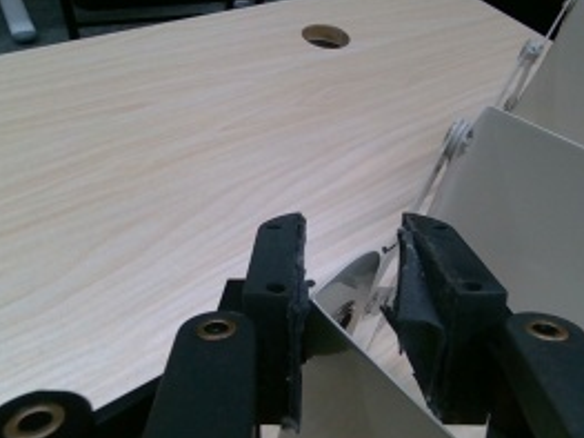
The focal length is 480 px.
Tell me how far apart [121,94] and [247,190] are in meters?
0.14

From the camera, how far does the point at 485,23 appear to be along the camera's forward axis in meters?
0.56

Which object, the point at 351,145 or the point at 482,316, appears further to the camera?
the point at 351,145

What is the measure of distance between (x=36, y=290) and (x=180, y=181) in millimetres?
113

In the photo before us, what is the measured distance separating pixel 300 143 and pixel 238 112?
60mm

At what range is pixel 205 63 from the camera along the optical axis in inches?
17.16

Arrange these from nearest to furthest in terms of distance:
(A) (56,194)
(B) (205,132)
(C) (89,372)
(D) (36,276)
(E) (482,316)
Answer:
(E) (482,316), (C) (89,372), (D) (36,276), (A) (56,194), (B) (205,132)

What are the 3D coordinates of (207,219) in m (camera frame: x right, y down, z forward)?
(-0.054, 0.000, 0.314)

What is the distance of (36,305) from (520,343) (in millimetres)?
260

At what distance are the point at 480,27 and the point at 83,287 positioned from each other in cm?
50.6

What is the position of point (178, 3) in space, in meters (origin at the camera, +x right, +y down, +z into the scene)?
(-0.244, -0.465, 1.058)

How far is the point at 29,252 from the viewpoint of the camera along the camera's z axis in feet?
0.93

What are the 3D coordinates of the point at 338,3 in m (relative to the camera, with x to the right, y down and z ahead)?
(0.053, -0.244, 0.550)

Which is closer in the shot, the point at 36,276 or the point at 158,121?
the point at 36,276

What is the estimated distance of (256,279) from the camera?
0.08m

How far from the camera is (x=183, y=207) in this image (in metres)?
0.32

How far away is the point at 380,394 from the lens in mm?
82

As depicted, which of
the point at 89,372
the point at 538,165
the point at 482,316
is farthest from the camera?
the point at 89,372

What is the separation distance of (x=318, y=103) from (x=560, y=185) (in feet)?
0.95

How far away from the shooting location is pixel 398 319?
0.271 ft

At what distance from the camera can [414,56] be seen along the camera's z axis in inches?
19.13

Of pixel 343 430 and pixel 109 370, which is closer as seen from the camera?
pixel 343 430

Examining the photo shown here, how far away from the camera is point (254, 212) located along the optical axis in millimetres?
322
